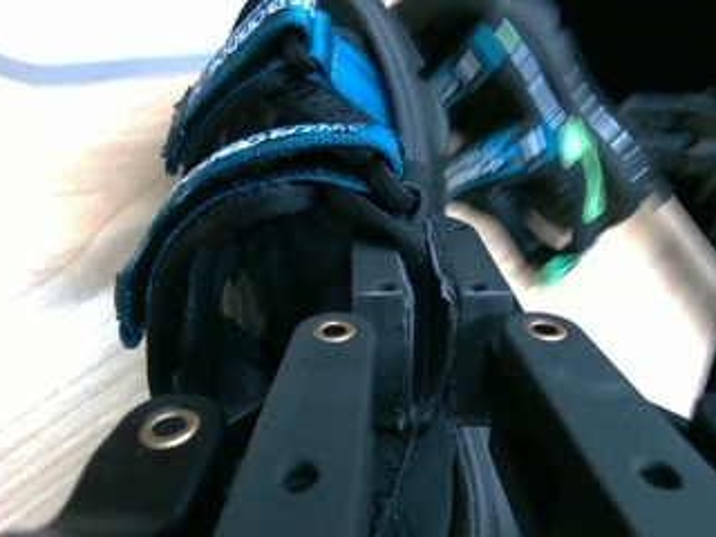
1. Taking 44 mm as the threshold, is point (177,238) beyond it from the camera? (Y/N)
Y.
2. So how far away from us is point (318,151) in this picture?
10.1 cm.
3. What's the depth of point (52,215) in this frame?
Approximately 16.0 cm.
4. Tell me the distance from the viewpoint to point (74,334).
Maybe 14.8 cm.
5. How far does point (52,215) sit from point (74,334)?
Close to 4.1 cm.
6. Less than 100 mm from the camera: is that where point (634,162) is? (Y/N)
N.
